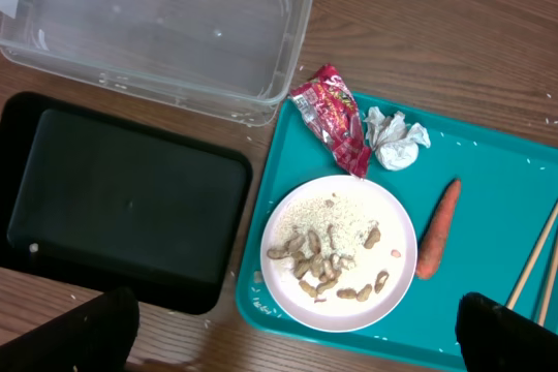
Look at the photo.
In the image, the red wrapper is, relative to the carrot, on the left.
If the robot picked up the teal tray near (515, 172), it would carry it to the red wrapper by moving it to the left in the frame.
For the black tray near (113, 192) to get to the carrot, it must be dragged across the image to the right.
The black tray near (113, 192), as compared with the plate near (361, 314), is found further to the left in the image.
